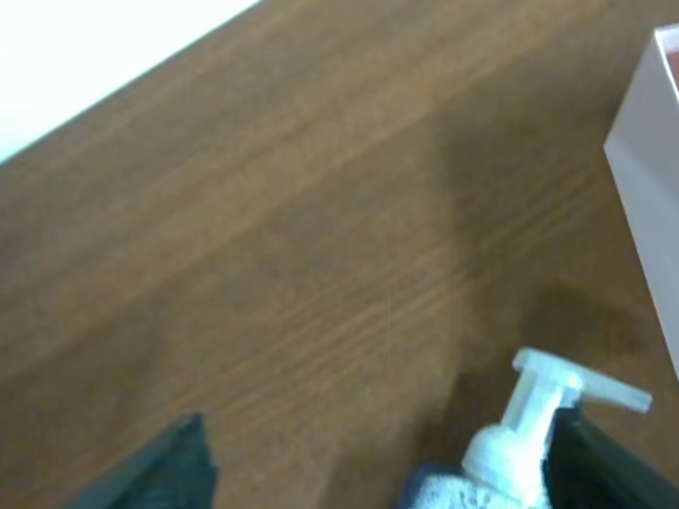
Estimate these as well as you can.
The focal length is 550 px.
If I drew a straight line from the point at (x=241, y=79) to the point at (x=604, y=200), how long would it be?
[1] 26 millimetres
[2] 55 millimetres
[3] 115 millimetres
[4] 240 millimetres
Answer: 4
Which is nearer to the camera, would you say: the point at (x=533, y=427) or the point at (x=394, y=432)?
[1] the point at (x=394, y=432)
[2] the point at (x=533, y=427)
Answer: 2
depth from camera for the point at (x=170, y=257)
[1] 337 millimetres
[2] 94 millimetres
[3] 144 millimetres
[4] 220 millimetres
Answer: 1
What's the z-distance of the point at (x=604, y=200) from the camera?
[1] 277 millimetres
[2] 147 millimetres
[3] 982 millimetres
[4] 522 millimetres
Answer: 1
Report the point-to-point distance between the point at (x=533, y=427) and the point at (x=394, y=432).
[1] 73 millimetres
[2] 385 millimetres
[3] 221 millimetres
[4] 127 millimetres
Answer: 1
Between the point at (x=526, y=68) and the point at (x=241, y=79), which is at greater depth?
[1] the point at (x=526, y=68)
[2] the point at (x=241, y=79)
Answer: 2
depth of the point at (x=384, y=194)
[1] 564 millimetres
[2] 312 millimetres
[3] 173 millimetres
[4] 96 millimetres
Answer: 2
